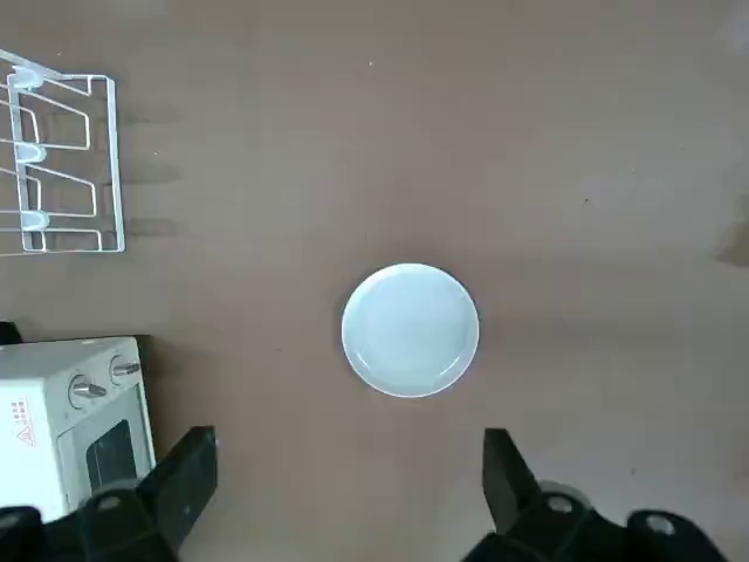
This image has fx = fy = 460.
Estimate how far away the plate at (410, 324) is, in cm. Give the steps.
Physical size ≈ 18.4 cm
Edges: (342, 330), (479, 330)
Size in pixels = 479 − 342 = 137 px
Distance = focal length × physical size ÷ size in pixels = 460 × 18.4 ÷ 137 = 61.8 cm
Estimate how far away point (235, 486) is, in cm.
66.8
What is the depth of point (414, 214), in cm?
60.7
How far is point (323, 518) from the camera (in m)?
0.672
